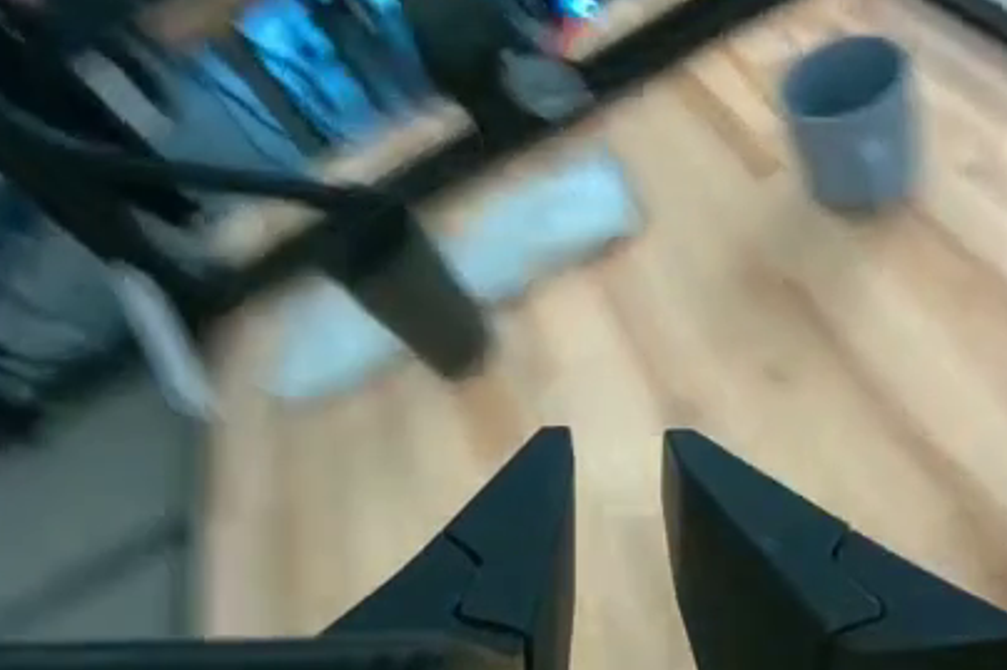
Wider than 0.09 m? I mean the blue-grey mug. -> No.
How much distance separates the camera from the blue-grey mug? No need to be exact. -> 0.54 m.
